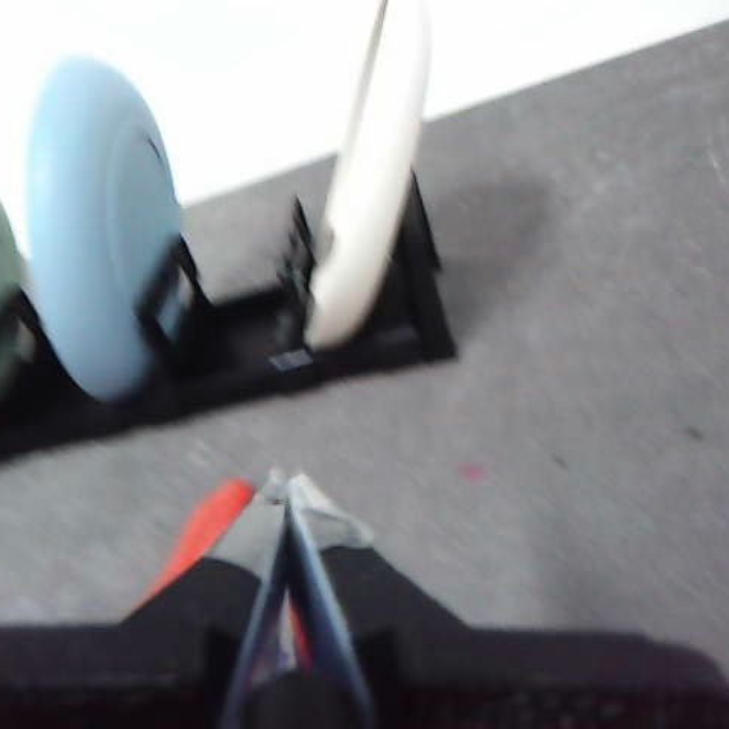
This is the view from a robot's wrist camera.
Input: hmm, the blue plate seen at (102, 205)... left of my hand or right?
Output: Pretty sure it's left.
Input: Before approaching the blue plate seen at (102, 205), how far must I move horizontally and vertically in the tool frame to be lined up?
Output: You'd move 9.2 centimeters left and 2.2 centimeters up.
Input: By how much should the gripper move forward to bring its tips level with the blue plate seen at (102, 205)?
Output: Estimated 23.0 centimeters.
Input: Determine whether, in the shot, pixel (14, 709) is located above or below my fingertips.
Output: In the shot, pixel (14, 709) is below the fingertips.
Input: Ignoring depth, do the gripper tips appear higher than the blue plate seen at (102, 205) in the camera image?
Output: No.
